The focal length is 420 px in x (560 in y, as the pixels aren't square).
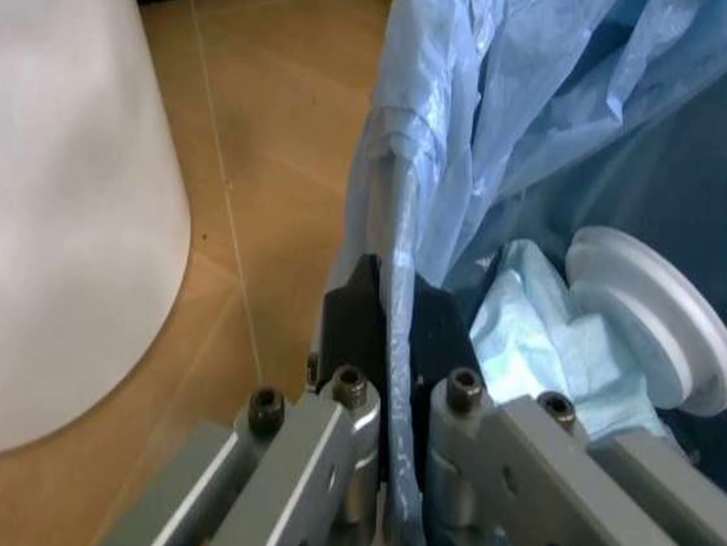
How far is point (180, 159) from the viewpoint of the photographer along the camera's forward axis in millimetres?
597

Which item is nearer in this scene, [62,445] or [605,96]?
[605,96]

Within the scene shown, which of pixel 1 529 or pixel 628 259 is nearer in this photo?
pixel 628 259

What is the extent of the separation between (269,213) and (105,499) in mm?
318

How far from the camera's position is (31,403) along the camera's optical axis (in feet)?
1.350

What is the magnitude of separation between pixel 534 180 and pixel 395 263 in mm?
135

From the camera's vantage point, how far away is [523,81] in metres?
0.160

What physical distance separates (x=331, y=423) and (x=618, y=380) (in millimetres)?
207

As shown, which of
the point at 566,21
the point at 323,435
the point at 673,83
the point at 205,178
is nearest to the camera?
the point at 323,435

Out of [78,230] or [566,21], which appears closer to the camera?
[566,21]

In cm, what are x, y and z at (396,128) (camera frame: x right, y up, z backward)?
(0.9, 2.8, -10.8)

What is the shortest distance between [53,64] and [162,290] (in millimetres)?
237

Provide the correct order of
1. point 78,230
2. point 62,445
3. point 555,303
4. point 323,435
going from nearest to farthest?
point 323,435, point 555,303, point 78,230, point 62,445

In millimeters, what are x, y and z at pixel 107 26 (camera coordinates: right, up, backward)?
(-209, 151, -333)

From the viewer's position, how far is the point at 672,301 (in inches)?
8.00

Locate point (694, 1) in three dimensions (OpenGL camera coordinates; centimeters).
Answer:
(12.9, 7.9, -16.8)

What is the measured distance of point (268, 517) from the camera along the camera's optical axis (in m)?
0.065

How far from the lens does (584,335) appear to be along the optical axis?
0.228 m

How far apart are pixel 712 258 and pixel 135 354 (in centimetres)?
51.6

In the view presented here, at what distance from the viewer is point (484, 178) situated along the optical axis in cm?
18.4

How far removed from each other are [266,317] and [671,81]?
429 mm

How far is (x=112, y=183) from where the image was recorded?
0.368 meters

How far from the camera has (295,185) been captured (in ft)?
1.979
